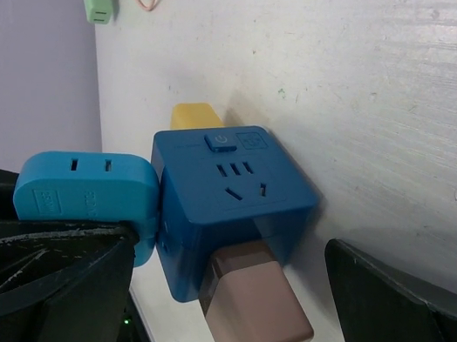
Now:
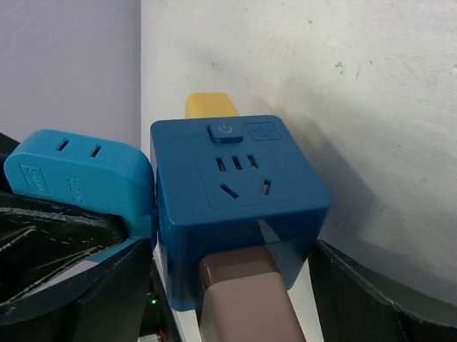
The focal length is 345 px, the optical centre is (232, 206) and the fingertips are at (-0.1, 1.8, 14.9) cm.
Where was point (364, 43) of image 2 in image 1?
[299, 73]
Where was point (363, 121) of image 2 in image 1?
[304, 139]
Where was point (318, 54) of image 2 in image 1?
[263, 81]
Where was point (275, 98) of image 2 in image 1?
[228, 119]
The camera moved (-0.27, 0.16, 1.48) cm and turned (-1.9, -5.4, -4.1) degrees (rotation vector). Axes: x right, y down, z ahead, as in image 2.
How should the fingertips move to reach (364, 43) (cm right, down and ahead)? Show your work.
Match in image 1: (299, 73)
Lens distortion: small
Corrected for the turn = (299, 73) rotated by (1.9, 5.4, 4.1) degrees = (345, 63)
Parallax in y = 63 - 43 = 20 px
Pixels from centre = 63 - 206 = -143 px
Depth = (focal length · move down - pixels from centre · move ahead) / parallax = (345 · 0.16 - (-143) · 1.48) / 20 = (55.2 - (-211.64)) / 20 = 266.84 / 20 = 13.3 cm
Right of the camera = (x - centre x) · depth / focal length = (364 - 232) · 13.3 / 345 = 5.1 cm
Down from the camera = (y - centre y) · depth / focal length = (43 - 206) · 13.3 / 345 = -6.3 cm
From the fingertips = (right, down, depth) - fingertips = (5.1, -6.3, 13.3) - (-0.1, 1.8, 14.9) = (5.2, -8.1, -1.6) cm
If I closed now, would that point be between the fingertips? no
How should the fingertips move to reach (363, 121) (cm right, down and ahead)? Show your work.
Match in image 1: (304, 139)
Lens distortion: small
Corrected for the turn = (304, 139) rotated by (1.9, 5.4, 4.1) degrees = (345, 132)
Parallax in x = 345 - 363 = -18 px
Pixels from centre = 345 - 232 = 113 px
Depth = (focal length · move right - pixels from centre · move ahead) / parallax = (345 · (-0.27) - 113 · 1.48) / (-18) = (-93.15 - 167.24) / (-18) = -260.39 / (-18) = 14.5 cm
Right of the camera = (x - centre x) · depth / focal length = (363 - 232) · 14.5 / 345 = 5.5 cm
Down from the camera = (y - centre y) · depth / focal length = (121 - 206) · 14.5 / 345 = -3.6 cm
From the fingertips = (right, down, depth) - fingertips = (5.5, -3.6, 14.5) - (-0.1, 1.8, 14.9) = (5.6, -5.4, -0.4) cm
If I closed now, would that point be between the fingertips? no
